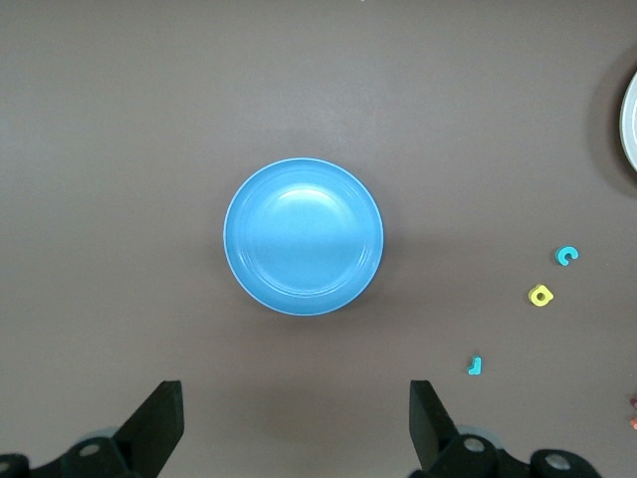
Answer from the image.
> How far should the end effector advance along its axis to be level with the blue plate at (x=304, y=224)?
33.4 centimeters
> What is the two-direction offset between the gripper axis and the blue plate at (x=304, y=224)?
left: 1.3 centimeters, up: 5.7 centimeters
